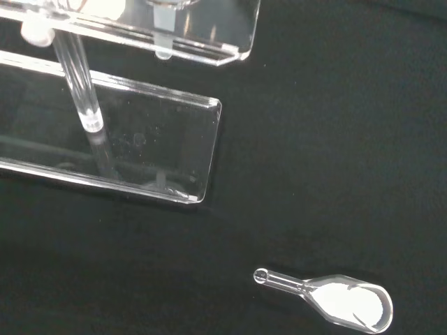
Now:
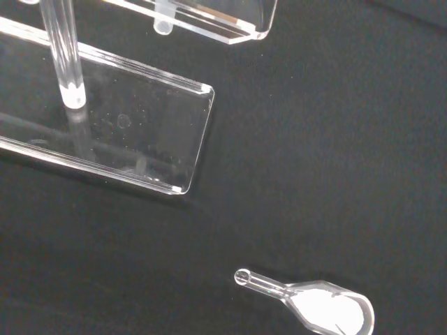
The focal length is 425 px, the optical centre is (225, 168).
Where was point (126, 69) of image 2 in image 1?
[138, 91]
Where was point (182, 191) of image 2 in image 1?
[198, 200]
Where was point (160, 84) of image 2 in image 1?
[170, 102]
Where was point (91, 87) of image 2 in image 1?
[107, 111]
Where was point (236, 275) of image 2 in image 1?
[255, 274]
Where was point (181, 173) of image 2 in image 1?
[196, 183]
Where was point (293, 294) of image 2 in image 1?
[311, 289]
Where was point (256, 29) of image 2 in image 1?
[239, 50]
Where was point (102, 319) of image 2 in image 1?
[133, 323]
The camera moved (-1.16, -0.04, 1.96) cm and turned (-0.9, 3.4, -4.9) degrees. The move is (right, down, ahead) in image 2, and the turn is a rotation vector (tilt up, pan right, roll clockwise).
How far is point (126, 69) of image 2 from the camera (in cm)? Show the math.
Same point in image 1: (138, 91)
Lens distortion: small
Corrected for the turn = (138, 91) rotated by (0.9, -3.4, 4.9) degrees = (118, 75)
Shift in x = 118 - 126 = -8 px, too small to triangulate
Estimated depth ≈ 34.6 cm
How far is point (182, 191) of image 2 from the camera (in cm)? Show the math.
Same point in image 1: (198, 200)
Lens distortion: small
Corrected for the turn = (198, 200) rotated by (0.9, -3.4, 4.9) degrees = (170, 190)
Shift in x = 170 - 182 = -12 px
Pixels from centre = 170 - 225 = -55 px
Depth = (focal length · move right - pixels from centre · move ahead) / shift = (425 · (-1.16) - (-55) · 1.96) / (-12) = (-493 - (-107.8)) / (-12) = -385.2 / (-12) = 32.1 cm
